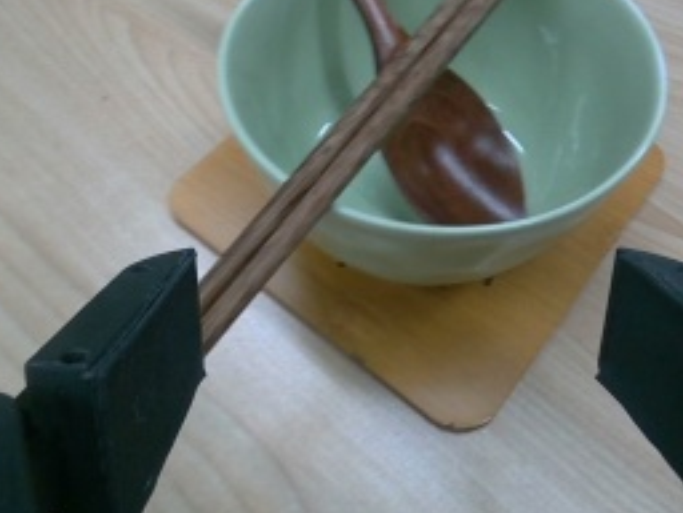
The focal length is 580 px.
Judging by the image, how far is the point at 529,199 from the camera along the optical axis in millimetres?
195

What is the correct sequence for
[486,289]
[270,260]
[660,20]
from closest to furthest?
[270,260] → [486,289] → [660,20]

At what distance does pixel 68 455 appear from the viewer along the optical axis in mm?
66

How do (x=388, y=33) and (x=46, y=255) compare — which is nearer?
(x=388, y=33)

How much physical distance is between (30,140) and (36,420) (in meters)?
0.210

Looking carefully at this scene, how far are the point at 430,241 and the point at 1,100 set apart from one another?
0.219 metres

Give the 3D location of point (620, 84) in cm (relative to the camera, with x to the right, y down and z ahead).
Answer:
(8.0, -4.9, 16.3)

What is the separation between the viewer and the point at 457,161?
0.180 meters

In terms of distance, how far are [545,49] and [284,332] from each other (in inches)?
5.03

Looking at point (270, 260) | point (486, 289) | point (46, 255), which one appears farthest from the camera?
point (46, 255)

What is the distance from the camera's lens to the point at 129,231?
21.5 centimetres

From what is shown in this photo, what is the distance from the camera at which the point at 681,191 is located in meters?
0.211

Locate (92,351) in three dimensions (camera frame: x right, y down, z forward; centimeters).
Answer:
(-2.9, 1.1, 6.7)

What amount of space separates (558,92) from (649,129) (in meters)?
0.056

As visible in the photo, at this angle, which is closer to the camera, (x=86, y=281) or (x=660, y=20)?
(x=86, y=281)

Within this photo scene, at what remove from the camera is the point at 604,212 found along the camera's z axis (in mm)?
204

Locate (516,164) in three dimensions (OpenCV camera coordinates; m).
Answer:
(0.057, -0.030, 0.185)

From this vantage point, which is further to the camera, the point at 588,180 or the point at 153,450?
the point at 588,180

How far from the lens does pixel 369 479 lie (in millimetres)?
166

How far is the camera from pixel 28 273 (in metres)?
0.207

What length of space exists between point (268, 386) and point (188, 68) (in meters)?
0.152

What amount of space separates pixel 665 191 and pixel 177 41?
217mm

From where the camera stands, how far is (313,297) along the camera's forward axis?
193mm
